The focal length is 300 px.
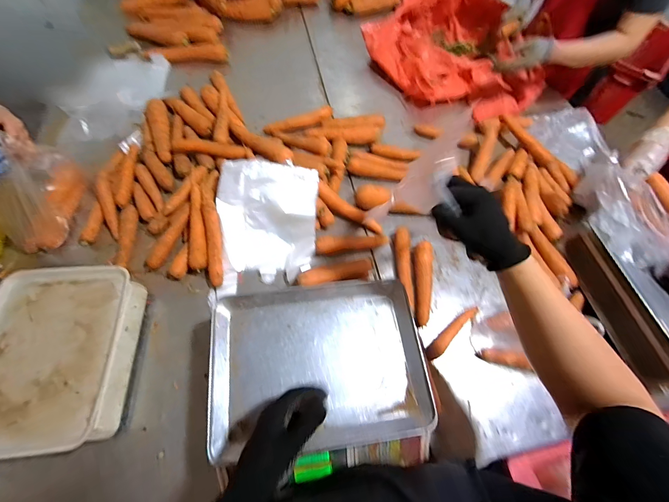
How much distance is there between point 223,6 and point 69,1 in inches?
27.74

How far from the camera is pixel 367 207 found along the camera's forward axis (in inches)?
28.86

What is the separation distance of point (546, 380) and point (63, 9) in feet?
6.447

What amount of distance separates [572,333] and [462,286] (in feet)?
1.110

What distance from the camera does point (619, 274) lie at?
23.79 inches

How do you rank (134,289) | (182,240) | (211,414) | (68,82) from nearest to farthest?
(211,414), (134,289), (182,240), (68,82)

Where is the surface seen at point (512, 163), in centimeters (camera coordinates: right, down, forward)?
(47.6, -23.4, 81.2)

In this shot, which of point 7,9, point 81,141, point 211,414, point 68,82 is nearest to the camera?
point 211,414

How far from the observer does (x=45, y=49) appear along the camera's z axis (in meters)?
1.314

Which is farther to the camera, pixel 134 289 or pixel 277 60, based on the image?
pixel 277 60

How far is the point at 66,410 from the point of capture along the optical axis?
463 millimetres

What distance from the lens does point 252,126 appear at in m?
0.883

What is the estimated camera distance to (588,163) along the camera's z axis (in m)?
0.859

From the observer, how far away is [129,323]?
1.835ft

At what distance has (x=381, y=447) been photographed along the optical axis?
1.622ft

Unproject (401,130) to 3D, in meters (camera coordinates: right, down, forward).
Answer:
(0.204, -0.367, 0.930)

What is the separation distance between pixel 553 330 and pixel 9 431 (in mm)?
761

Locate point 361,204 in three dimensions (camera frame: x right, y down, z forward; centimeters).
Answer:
(6.5, -11.2, 74.0)

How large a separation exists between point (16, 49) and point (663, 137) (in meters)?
2.192

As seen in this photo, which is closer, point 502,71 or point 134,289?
point 134,289

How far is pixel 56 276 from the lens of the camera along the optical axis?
1.772ft

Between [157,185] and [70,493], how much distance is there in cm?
62.8

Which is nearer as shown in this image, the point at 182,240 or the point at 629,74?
the point at 182,240
